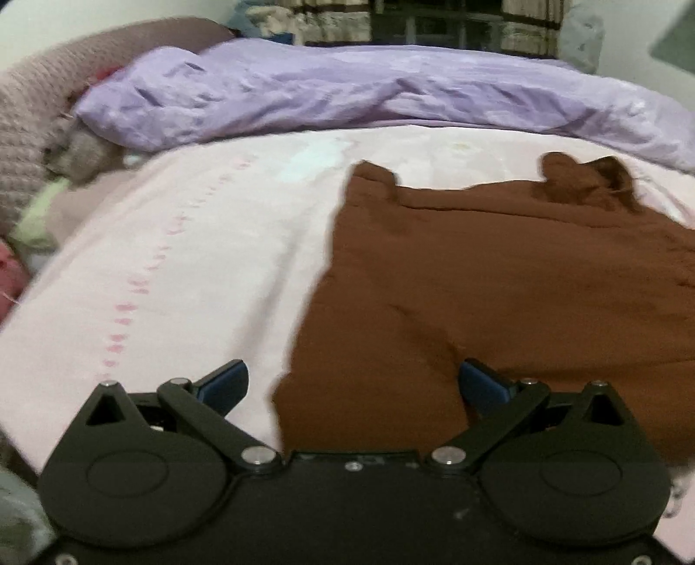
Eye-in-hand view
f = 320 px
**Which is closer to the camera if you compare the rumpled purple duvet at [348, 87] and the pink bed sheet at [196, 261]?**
The pink bed sheet.

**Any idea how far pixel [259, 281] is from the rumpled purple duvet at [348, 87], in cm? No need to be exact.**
47 cm.

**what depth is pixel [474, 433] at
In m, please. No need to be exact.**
0.07 m.

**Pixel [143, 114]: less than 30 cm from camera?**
No.

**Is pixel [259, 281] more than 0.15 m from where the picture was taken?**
Yes.

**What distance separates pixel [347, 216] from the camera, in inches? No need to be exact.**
9 in.

